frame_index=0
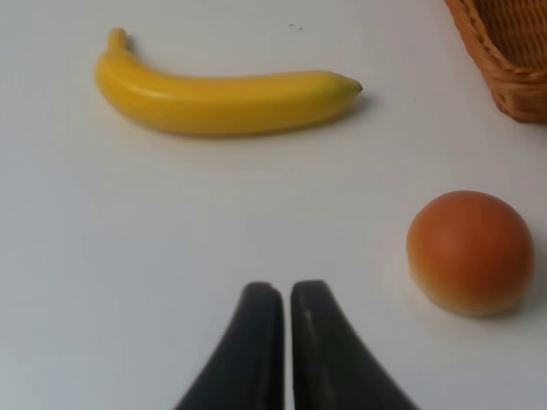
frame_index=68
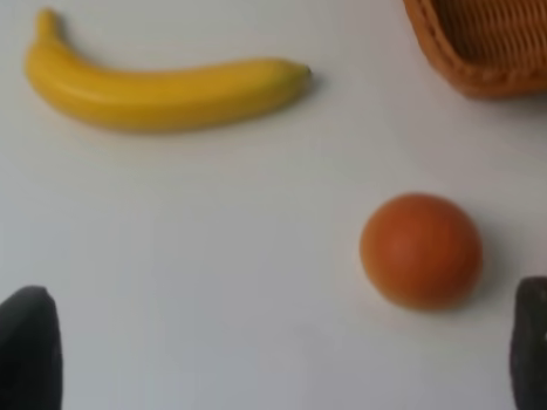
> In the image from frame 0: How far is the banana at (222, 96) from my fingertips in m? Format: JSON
{"answer_m": 0.338}
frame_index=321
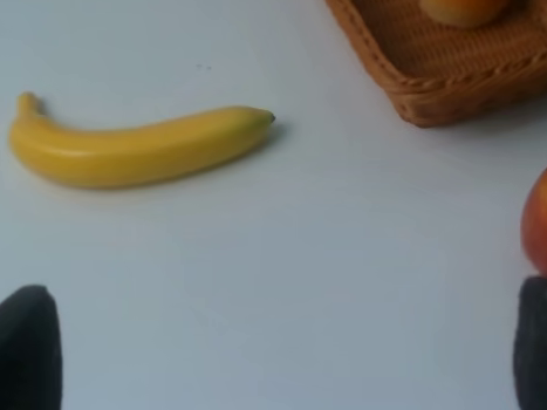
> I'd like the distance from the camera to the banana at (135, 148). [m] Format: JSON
{"answer_m": 0.467}
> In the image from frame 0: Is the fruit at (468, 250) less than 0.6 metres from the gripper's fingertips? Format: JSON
{"answer": true}
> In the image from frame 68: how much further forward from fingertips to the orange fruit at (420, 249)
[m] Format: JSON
{"answer_m": 0.216}
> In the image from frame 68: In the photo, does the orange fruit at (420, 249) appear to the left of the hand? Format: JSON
{"answer": false}
